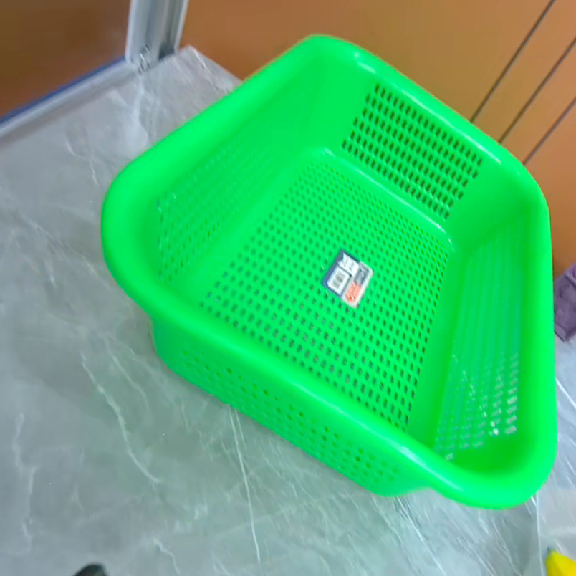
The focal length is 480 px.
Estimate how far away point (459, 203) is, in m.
0.503
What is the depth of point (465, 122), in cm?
46.9
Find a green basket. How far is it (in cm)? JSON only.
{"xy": [327, 232], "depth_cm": 43.1}
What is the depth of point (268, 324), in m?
0.342
